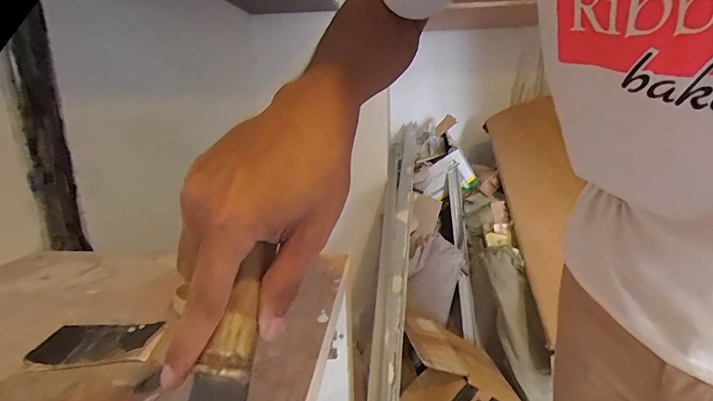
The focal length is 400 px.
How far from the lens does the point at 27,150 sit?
2.169 ft

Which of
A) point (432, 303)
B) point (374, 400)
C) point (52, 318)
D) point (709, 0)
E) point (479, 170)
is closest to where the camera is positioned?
point (709, 0)

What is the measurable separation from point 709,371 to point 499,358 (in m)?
1.299

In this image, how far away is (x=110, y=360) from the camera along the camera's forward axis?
39.5 centimetres

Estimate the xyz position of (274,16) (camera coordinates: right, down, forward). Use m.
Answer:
(-0.337, -0.754, 1.645)

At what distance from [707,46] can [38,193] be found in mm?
897

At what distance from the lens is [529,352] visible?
4.288 feet

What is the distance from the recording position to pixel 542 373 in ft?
4.132

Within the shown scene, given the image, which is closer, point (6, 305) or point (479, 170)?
point (6, 305)

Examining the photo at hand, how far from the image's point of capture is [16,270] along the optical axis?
60.4cm

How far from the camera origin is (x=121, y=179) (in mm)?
625

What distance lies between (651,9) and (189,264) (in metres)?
0.272

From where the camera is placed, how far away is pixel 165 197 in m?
0.696

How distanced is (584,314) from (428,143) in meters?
1.606

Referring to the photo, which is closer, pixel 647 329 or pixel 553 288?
pixel 647 329

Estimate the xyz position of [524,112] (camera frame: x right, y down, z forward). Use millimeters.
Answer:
(802, -422, 1915)

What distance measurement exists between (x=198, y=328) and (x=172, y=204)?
58.7cm

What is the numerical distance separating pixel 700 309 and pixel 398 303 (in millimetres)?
907

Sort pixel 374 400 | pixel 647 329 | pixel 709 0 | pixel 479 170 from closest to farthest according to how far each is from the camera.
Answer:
pixel 709 0
pixel 647 329
pixel 374 400
pixel 479 170

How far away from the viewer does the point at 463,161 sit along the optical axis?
72.01 inches

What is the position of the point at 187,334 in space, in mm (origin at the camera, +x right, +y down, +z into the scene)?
(-82, 65, 194)

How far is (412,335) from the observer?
1307 mm

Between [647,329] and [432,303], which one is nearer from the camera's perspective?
[647,329]
